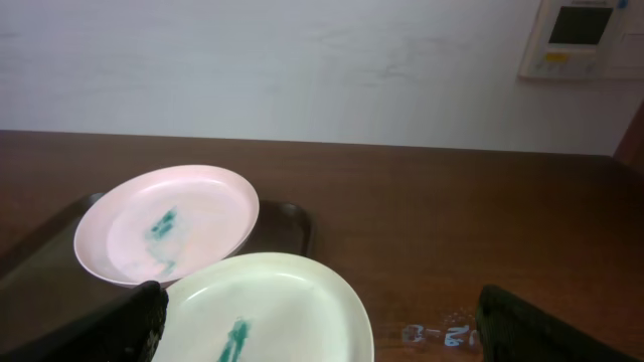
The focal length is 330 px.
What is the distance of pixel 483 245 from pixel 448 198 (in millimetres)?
102

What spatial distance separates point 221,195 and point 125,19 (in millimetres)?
358

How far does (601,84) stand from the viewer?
0.573 metres

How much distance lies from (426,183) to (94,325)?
489 mm

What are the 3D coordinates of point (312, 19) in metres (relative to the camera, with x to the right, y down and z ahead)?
(-0.011, -0.260, 0.528)

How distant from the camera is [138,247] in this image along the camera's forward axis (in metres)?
0.351

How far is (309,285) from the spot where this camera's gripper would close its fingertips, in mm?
228

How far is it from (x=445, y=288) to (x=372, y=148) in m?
0.339

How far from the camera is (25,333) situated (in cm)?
25.9

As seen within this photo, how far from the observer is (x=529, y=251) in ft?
1.229

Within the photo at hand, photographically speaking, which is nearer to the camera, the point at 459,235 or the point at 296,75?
the point at 459,235

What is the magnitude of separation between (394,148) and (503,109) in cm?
21.0

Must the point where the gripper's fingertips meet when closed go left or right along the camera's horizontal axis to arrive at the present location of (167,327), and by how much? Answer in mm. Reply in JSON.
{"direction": "left", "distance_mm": 124}

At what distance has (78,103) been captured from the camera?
0.599m

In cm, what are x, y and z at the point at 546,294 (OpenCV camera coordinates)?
(22.5, 11.3, 31.9)

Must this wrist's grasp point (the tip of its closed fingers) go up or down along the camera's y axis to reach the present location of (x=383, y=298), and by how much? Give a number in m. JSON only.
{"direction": "down", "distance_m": 0.077}

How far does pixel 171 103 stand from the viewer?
1.960ft

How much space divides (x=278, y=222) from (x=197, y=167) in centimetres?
14.1

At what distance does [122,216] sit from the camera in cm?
38.2

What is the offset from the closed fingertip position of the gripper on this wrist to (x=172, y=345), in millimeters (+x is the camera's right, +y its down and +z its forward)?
(-114, 95, 158)

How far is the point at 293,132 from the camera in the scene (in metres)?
0.625

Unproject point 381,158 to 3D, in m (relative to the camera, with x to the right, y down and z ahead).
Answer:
(0.112, -0.038, 0.581)

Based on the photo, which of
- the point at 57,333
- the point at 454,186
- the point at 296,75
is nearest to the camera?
the point at 57,333

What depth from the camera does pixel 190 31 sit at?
53.8 cm

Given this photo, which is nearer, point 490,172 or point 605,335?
point 605,335

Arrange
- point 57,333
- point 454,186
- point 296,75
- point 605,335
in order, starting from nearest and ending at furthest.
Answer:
1. point 57,333
2. point 605,335
3. point 454,186
4. point 296,75

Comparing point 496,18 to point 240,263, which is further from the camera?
point 496,18
